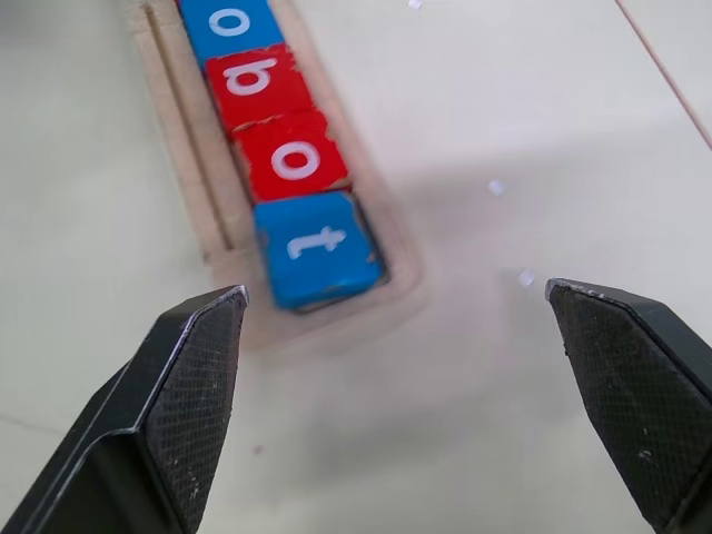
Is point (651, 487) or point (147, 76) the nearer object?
point (651, 487)

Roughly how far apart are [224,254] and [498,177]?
0.317 feet

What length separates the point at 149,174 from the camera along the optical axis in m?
0.138

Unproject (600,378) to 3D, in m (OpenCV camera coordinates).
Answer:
(0.047, 0.021, 0.081)

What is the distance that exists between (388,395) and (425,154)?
0.273 ft

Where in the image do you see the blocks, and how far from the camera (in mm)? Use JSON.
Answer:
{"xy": [292, 156], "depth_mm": 142}

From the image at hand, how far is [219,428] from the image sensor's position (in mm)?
80

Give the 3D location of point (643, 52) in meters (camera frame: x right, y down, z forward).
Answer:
(0.124, -0.091, 0.183)

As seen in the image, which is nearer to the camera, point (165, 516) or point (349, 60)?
point (165, 516)

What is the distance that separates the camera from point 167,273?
12.8 cm

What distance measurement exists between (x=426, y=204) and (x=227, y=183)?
0.065 m

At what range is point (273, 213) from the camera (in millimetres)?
133

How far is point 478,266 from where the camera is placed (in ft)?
0.457

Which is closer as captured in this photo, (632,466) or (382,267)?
(632,466)

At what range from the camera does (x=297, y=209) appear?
0.440 feet

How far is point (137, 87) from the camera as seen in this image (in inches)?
5.89

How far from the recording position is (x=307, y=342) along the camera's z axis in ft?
0.411
